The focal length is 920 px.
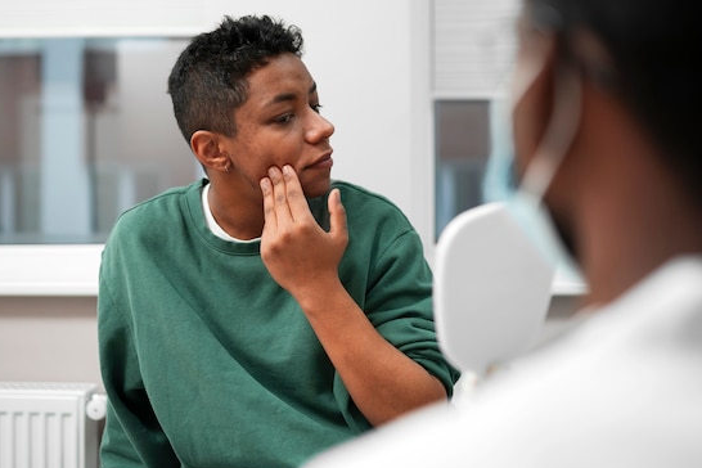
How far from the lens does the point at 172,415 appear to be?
4.85ft

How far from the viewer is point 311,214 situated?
60.1 inches

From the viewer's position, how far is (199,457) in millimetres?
1452

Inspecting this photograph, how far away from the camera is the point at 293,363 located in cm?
146

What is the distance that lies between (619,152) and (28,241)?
7.51 feet

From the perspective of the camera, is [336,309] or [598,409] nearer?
[598,409]

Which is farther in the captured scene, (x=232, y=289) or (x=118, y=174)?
(x=118, y=174)

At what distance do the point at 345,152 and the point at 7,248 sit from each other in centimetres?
97

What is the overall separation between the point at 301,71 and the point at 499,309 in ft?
2.65

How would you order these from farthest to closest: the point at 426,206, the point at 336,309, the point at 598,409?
the point at 426,206, the point at 336,309, the point at 598,409

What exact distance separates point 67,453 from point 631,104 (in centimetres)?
204

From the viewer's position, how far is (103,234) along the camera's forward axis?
8.00 feet

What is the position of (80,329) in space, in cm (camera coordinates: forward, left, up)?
(226, 66, -23)

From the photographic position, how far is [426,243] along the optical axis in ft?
7.07

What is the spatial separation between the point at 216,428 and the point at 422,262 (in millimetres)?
428

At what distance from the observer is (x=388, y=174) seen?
2.07 meters

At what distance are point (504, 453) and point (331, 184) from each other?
1.25 metres

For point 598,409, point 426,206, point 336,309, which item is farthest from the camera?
point 426,206

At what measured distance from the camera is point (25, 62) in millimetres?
2459

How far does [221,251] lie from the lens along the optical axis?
155 cm

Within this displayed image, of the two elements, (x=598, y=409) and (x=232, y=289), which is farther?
(x=232, y=289)

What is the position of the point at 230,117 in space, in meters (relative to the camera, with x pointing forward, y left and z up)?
(1.56, 0.20, 0.20)

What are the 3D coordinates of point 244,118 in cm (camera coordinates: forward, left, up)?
(154, 18, 19)
